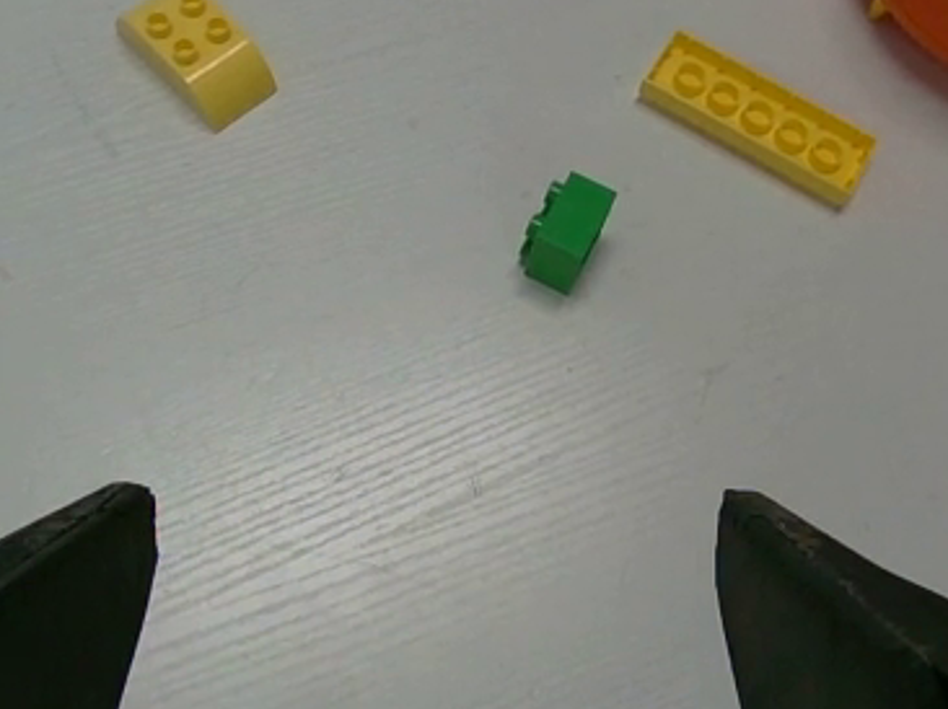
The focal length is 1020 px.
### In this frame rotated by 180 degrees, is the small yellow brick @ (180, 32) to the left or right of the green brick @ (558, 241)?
right

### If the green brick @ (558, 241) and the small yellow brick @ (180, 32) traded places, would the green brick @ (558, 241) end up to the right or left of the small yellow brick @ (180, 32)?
left

